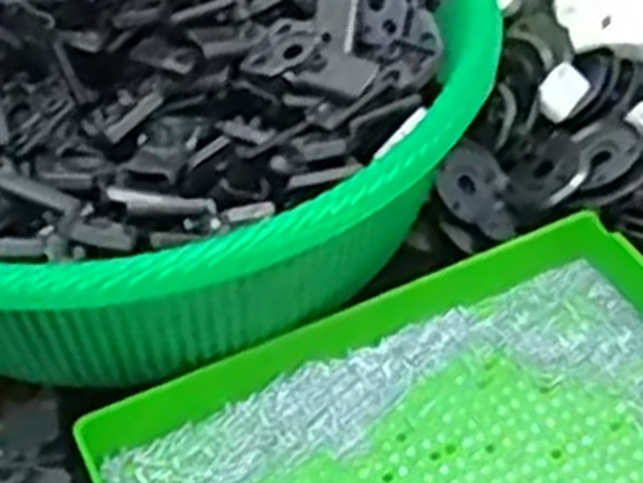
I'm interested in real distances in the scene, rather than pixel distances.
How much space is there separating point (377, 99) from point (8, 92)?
157 mm

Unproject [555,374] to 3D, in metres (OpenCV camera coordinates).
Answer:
(0.097, 0.055, 0.497)

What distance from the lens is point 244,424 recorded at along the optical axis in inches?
18.94

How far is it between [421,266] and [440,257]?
0.033ft

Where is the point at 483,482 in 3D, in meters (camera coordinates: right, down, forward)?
(0.062, 0.092, 0.463)

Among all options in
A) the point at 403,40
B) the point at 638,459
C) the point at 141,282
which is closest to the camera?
the point at 141,282

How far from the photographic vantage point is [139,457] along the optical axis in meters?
0.47

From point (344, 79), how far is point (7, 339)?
177 millimetres

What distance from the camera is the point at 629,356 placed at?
502 mm

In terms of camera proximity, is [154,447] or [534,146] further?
[534,146]

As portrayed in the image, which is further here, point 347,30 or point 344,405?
point 347,30

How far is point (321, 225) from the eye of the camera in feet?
1.41

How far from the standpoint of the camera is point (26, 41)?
48.2cm

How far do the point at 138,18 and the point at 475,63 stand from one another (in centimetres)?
15.8

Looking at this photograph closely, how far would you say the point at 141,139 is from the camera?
508mm

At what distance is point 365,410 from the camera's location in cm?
48.4

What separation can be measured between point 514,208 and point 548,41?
0.304 feet

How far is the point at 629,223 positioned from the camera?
20.91 inches

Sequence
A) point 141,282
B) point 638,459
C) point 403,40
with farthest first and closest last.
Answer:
point 403,40 > point 638,459 > point 141,282

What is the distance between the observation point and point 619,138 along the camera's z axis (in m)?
0.55

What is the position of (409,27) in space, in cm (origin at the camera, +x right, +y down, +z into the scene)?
(4.0, -9.7, 53.1)

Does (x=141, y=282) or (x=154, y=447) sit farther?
(x=154, y=447)

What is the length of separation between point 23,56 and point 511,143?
23.7 centimetres
